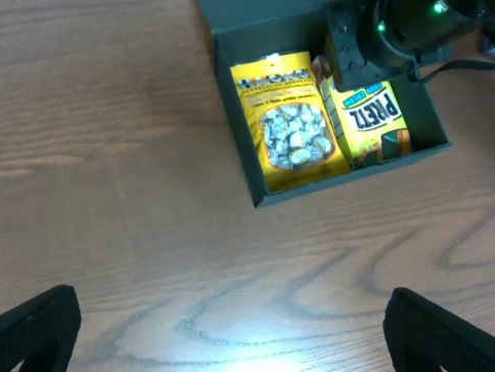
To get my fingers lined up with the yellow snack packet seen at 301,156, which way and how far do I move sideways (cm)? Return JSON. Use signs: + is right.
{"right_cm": 8}

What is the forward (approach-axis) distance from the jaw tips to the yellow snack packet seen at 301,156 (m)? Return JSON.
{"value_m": 0.28}

